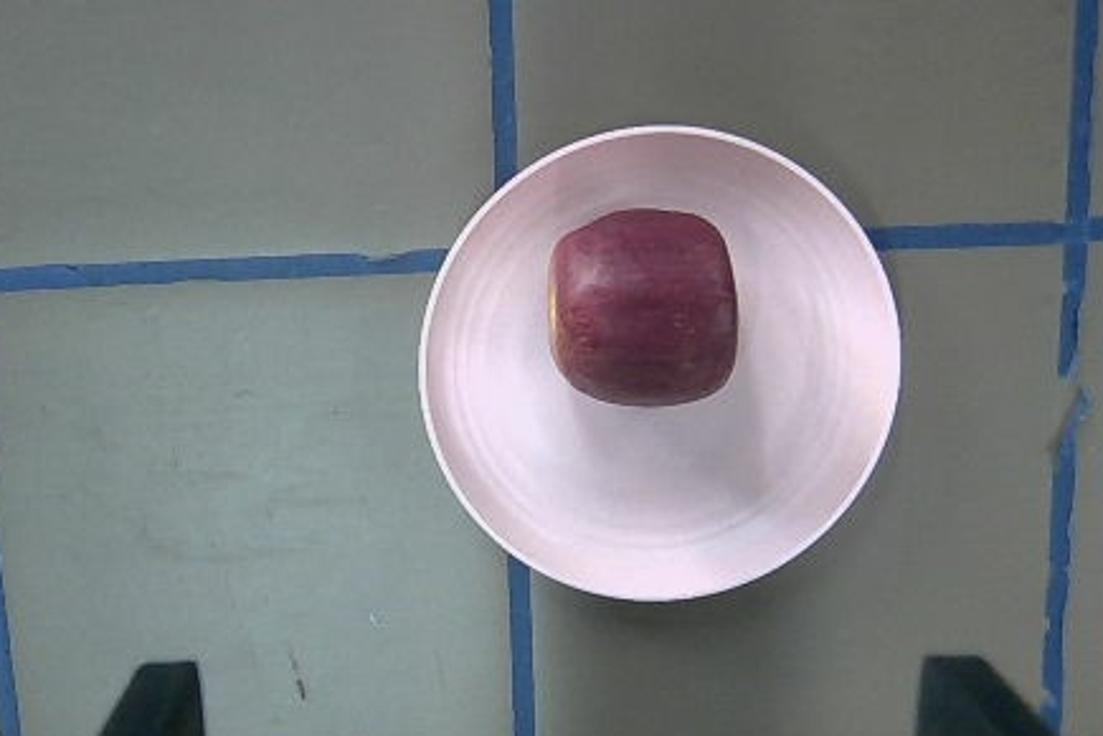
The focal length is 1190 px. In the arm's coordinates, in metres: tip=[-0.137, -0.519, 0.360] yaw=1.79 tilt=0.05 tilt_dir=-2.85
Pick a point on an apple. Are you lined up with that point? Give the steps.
Apple: at (640, 280)
Going straight down, the gripper lands at: (521, 366)
Error right in the image: about 0.042 m
Error up in the image: about 0.040 m
Image right, in the arm's axes = (cos(yaw), sin(yaw)) = (cos(1.79), sin(1.79)) = (-0.217, 0.976)
Image up, in the arm's axes = (-sin(yaw), cos(yaw)) = (-0.976, -0.217)
Move = error right * image right + error up * image up = 0.042 * (-0.217, 0.976) + 0.040 * (-0.976, -0.217) = (-0.048, 0.032) m
New position = tip + move = (-0.137, -0.519) + (-0.048, 0.032) = (-0.185, -0.487) m
Distance to move = sqrt((-0.048)^2 + 0.032^2) = 0.058 m
Lined up (within 0.02 m)? 0.058 >= 0.02, so no
